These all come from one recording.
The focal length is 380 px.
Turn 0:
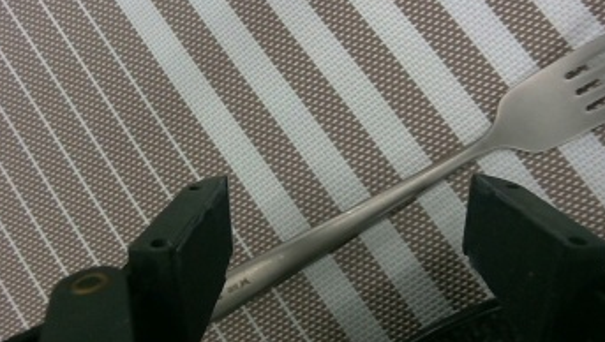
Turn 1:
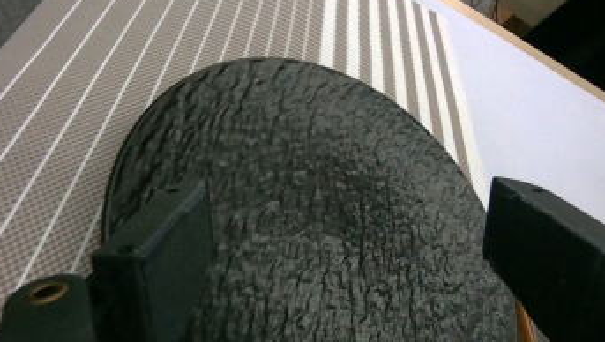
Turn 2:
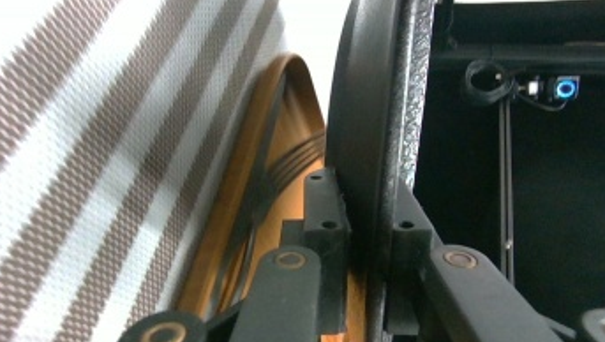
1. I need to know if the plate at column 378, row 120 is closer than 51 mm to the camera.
no
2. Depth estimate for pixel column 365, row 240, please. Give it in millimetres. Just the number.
81
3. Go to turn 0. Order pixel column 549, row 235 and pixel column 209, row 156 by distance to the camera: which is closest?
pixel column 549, row 235
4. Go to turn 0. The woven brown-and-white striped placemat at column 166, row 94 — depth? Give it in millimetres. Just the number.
144
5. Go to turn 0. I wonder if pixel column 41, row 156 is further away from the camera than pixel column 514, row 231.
yes
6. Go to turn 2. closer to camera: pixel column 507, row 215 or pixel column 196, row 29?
pixel column 196, row 29
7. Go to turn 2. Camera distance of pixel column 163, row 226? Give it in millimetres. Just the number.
128
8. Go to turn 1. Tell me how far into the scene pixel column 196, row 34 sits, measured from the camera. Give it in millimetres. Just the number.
223
